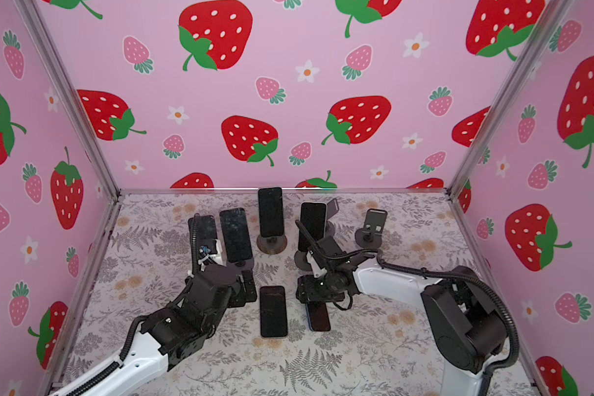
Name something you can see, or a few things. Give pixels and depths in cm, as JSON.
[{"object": "pink-edged black phone", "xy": [273, 315], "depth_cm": 93.6}, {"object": "tall black phone on wood", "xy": [271, 216], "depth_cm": 100.8}, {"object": "dark grey round stand", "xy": [369, 236], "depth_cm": 109.5}]
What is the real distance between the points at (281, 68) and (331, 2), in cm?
19.3
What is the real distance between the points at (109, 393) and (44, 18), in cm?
85.7
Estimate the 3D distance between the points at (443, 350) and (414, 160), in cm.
78.5
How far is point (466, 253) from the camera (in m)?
1.082
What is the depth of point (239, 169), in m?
1.195
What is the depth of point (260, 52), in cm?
91.7
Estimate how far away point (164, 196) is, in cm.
122.0
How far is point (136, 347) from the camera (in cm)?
51.8
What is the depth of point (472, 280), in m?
0.536
